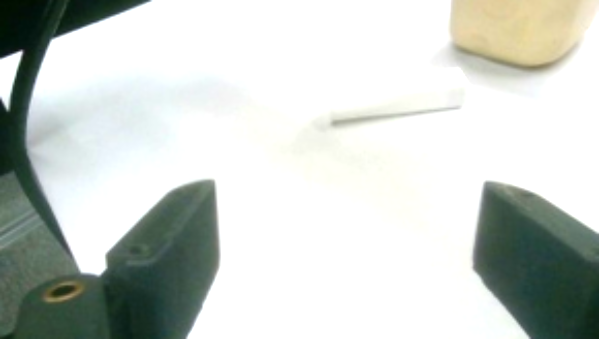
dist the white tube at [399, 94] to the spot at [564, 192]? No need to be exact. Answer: 0.11 meters
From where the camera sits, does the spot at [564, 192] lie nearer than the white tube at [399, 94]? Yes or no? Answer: yes
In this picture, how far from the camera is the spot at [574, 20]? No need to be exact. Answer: 0.24 meters
